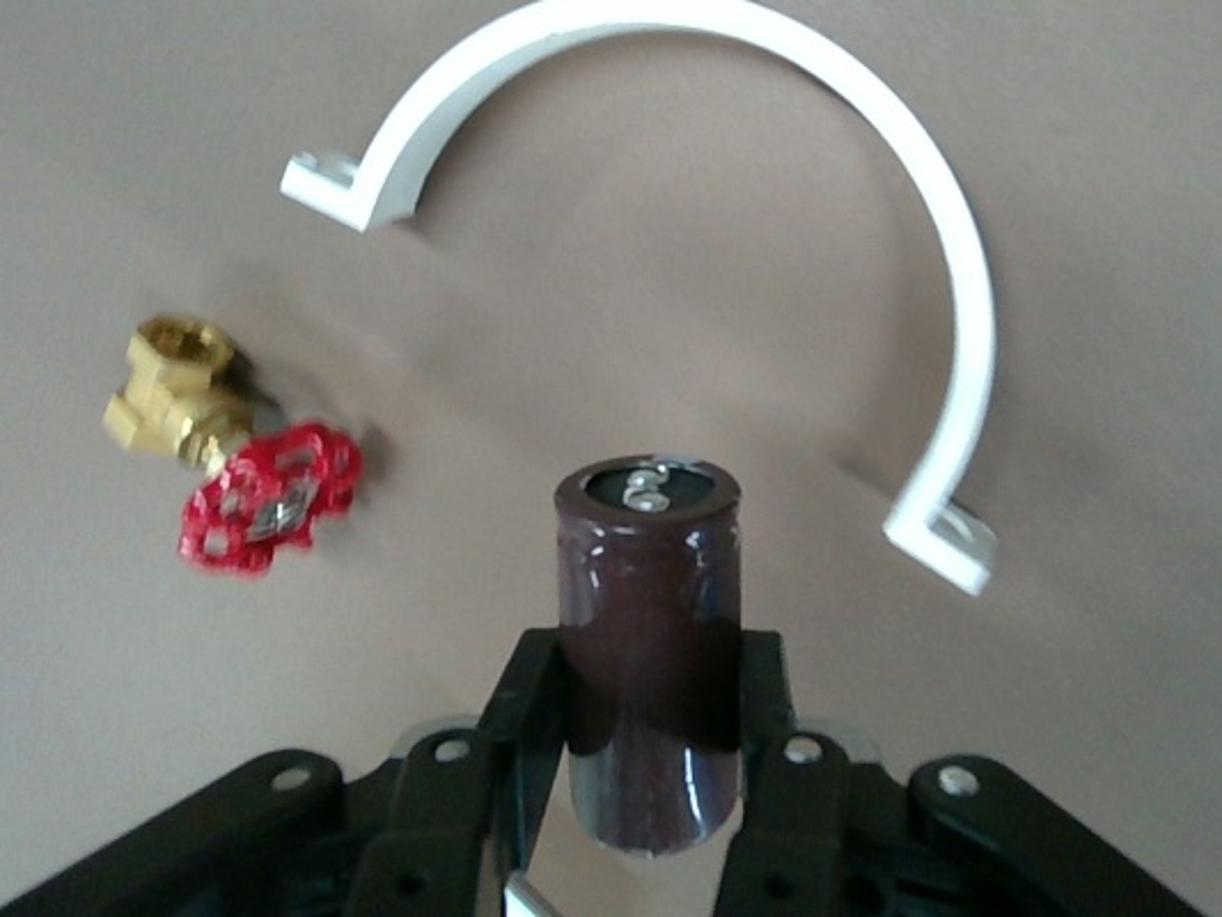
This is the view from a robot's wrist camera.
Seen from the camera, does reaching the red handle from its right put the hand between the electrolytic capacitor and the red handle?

yes

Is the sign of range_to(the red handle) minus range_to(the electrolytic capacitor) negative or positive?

positive

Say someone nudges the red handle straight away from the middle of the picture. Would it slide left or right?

left

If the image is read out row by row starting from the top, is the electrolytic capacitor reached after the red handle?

yes

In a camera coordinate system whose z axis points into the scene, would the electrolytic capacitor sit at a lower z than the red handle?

yes

